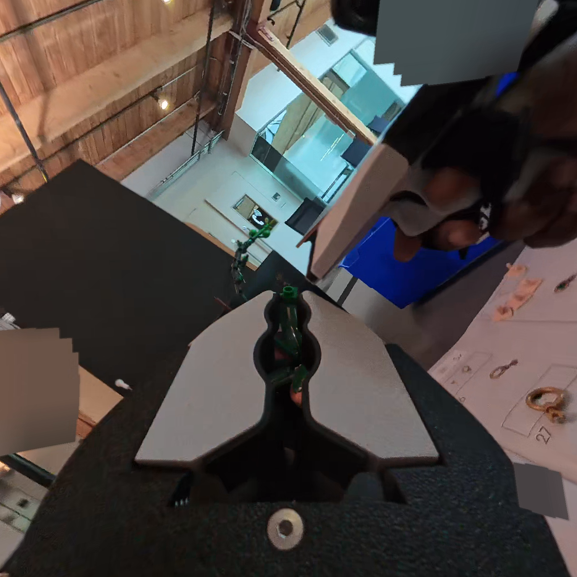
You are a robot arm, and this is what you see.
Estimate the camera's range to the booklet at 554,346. 207 mm
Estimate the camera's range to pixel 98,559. 43 mm
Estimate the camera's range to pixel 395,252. 177 mm
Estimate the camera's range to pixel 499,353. 238 mm
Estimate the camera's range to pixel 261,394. 77 mm
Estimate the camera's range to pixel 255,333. 99 mm
